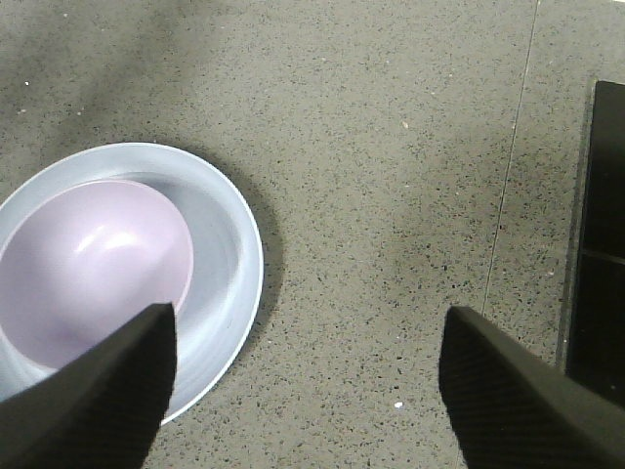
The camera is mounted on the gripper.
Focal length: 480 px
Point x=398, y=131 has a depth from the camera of 430 millimeters.
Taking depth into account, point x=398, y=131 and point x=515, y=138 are 100 millimeters apart.
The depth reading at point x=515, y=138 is 423 millimeters.
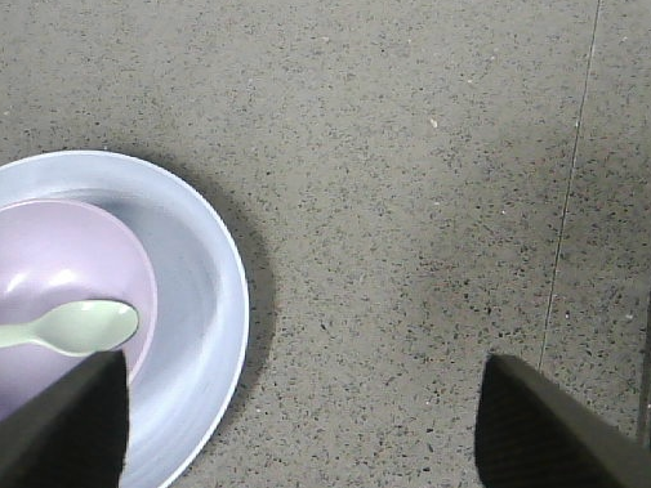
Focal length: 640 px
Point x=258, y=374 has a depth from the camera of 367 millimeters.
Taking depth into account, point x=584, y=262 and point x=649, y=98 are 135 millimeters apart.
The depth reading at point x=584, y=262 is 390 millimeters.
